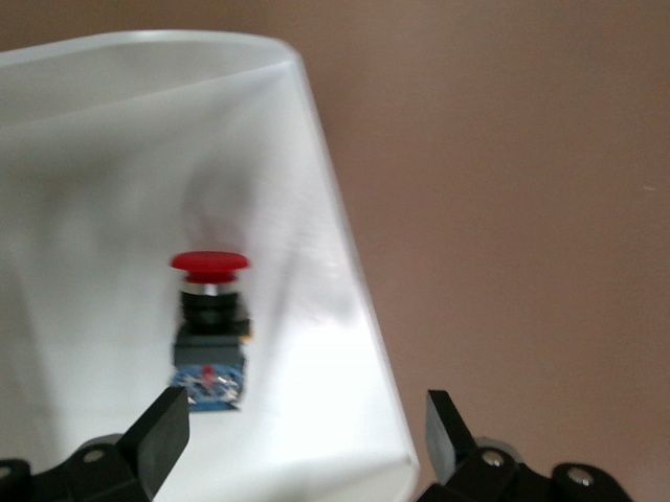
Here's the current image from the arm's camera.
From the camera, how far is the red button at pixel x=209, y=325? Reply in plain English. Maybe 8.7 in.
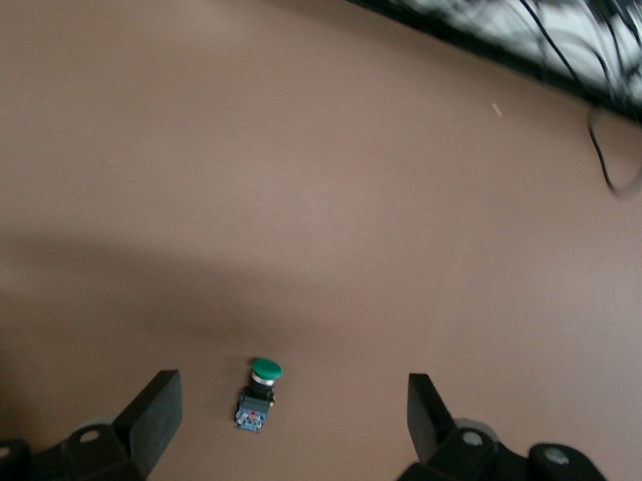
From the camera, how far is the green-capped button at pixel x=259, y=392? Reply in plain English. Maybe 18.0 in.
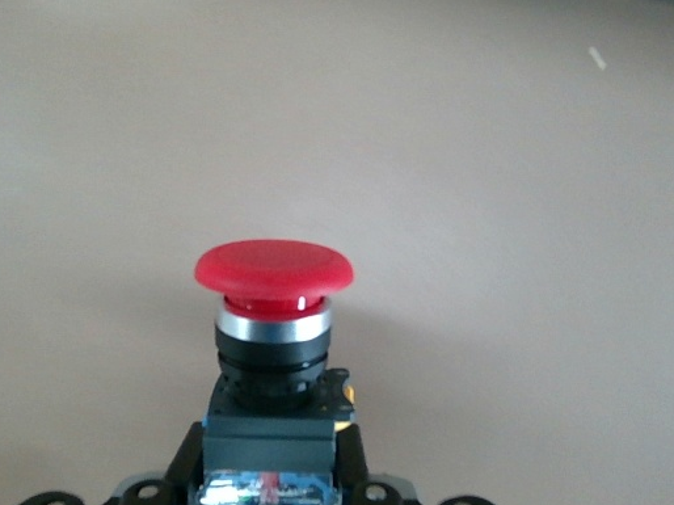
From the camera, how far is the button at pixel x=272, y=333? Reply in plain English. Maybe 4.7 in.
